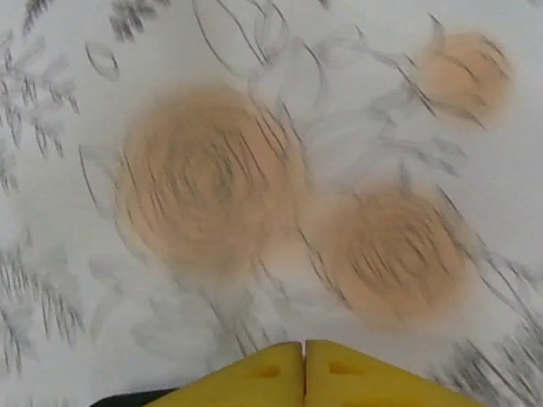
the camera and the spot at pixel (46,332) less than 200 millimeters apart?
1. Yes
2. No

1

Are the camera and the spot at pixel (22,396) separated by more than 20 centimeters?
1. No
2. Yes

1

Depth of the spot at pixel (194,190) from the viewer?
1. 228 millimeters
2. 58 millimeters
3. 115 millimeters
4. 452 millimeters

3

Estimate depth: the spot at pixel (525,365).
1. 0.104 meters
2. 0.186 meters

1

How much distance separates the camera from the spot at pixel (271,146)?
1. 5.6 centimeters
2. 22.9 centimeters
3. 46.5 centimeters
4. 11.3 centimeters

4

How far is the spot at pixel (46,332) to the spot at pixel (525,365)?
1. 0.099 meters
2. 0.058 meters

1

